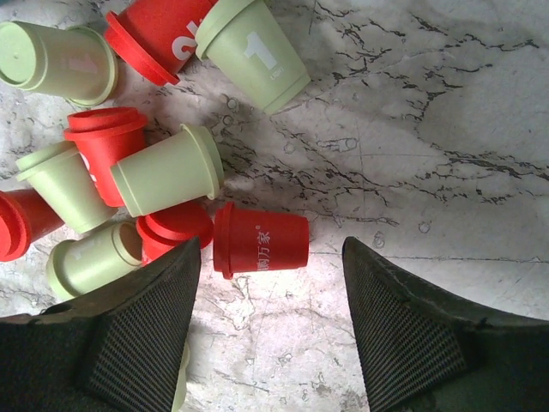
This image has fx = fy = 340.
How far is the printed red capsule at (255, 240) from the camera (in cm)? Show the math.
Actual size ≈ 4.2 cm
Edges: (213, 240), (309, 240)
Size in pixels = 309 - 213 = 96 px
Depth = focal length * actual size / size in pixels = 340 * 4.2 / 96 = 14.9 cm
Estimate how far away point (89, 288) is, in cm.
17.1
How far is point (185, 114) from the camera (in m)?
0.167
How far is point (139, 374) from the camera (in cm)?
8.1
